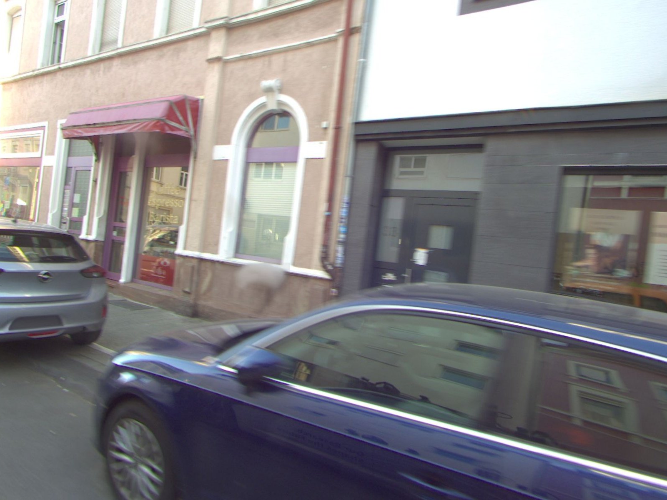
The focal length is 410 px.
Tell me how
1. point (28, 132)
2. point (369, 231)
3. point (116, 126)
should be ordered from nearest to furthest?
point (369, 231)
point (116, 126)
point (28, 132)

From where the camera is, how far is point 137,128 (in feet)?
23.4

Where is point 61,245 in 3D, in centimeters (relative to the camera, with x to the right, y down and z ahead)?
(-314, -5, 468)

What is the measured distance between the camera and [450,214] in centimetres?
543

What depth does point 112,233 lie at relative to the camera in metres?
9.27

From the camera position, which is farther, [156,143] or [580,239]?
[156,143]

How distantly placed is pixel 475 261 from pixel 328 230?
2.00 metres

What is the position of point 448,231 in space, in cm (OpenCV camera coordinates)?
(152, -24, 549)

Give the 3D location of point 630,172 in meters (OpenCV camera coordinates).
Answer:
(3.08, -0.77, 4.37)

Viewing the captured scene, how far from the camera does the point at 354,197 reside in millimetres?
5755

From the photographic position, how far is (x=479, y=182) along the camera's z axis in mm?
5305

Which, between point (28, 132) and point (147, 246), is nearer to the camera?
point (147, 246)

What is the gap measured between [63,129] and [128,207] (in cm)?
212

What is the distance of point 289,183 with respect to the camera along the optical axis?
6775mm

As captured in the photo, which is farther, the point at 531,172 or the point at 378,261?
the point at 378,261

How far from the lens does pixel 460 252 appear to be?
17.5 ft

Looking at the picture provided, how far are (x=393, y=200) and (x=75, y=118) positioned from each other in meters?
6.88

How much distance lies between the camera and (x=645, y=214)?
444cm

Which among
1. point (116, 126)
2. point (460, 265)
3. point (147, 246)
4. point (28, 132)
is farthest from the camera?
point (28, 132)

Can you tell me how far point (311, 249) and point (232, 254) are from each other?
1701 mm

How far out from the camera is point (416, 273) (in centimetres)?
561

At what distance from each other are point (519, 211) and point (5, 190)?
528 inches

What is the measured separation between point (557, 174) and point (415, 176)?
1.76 meters
